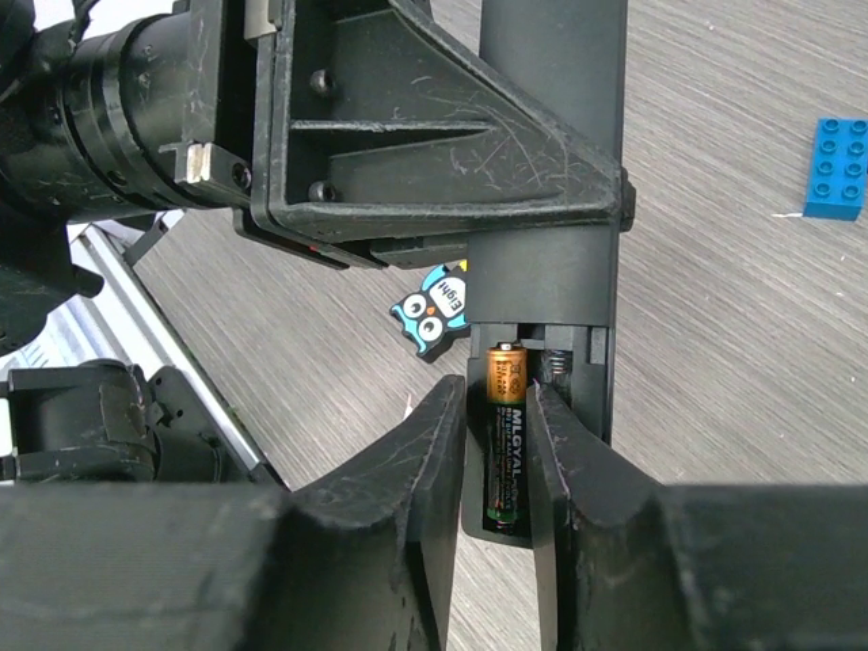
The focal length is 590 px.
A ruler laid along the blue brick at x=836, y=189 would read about 67 millimetres.
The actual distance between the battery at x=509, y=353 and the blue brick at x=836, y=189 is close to 317 millimetres.
